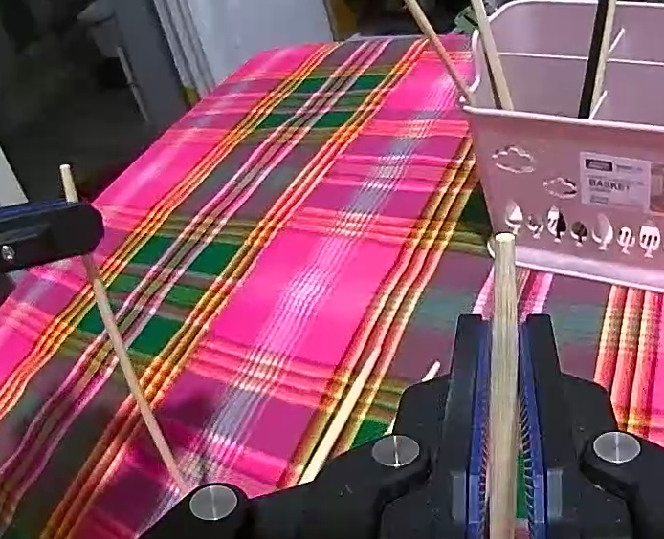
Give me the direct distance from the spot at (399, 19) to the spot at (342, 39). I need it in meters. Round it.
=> 0.17 m
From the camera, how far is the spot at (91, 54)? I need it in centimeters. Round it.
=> 279 cm
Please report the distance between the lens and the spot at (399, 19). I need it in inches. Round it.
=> 57 in
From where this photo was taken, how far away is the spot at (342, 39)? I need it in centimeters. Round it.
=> 151 cm
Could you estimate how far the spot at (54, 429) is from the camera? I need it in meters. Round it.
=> 0.37 m
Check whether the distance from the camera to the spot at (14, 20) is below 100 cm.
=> no
